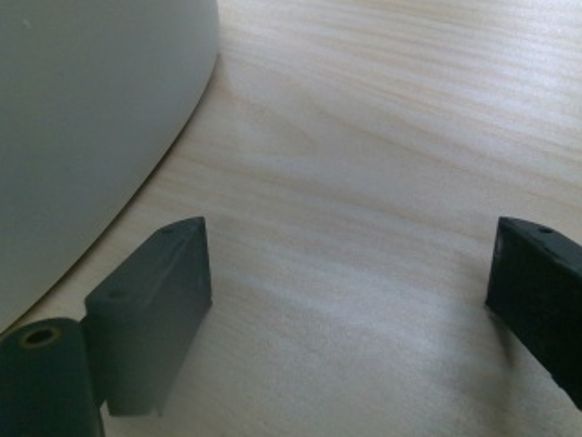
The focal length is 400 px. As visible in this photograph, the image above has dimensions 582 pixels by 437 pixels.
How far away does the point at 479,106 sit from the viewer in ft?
0.468

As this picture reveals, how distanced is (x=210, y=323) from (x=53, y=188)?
58 millimetres

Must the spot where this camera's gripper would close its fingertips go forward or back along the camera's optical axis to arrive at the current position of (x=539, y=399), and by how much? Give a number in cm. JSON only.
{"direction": "back", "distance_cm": 2.8}

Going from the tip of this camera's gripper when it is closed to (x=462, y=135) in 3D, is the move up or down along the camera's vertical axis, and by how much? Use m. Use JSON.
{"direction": "up", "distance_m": 0.036}

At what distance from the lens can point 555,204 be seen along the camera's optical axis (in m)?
0.122

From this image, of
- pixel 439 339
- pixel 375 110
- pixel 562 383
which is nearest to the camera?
pixel 562 383

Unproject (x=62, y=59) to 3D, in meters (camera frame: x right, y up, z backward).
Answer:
(-0.056, 0.039, -0.101)

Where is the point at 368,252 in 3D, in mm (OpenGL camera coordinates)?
(24, -10, -120)

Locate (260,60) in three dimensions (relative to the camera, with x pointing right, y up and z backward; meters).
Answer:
(-0.012, 0.065, -0.163)

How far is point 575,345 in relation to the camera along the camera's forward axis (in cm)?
6.6

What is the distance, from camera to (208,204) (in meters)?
0.133

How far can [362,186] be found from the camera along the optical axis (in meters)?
0.131

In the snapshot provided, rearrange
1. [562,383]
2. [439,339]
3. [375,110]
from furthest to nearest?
[375,110]
[439,339]
[562,383]

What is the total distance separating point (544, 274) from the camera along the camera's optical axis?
2.88 inches

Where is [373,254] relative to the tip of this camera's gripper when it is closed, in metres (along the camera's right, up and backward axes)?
(0.009, -0.004, -0.008)

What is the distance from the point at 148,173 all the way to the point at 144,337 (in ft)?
0.295

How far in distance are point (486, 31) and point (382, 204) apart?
97 mm

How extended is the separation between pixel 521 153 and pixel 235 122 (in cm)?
10.2

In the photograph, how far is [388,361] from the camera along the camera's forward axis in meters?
0.105

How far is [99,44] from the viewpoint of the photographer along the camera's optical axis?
108 mm

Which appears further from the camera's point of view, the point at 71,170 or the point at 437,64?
the point at 437,64

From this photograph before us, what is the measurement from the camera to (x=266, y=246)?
124mm

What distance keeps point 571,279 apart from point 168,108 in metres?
0.129

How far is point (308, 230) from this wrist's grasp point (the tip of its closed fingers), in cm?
1.7

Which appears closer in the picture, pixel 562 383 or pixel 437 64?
pixel 562 383

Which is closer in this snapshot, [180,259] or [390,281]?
[180,259]

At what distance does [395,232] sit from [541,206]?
0.049m
